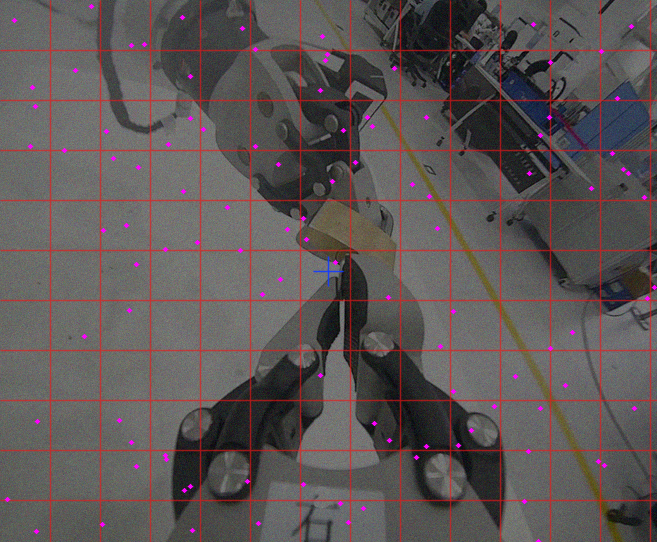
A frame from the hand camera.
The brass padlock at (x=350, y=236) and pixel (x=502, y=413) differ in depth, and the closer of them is the brass padlock at (x=350, y=236).
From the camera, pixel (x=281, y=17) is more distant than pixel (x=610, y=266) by 0.69 m.
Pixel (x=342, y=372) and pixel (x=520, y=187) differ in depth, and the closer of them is pixel (x=342, y=372).
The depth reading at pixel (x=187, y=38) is 0.16 m.
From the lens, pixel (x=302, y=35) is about 2.97 m away.
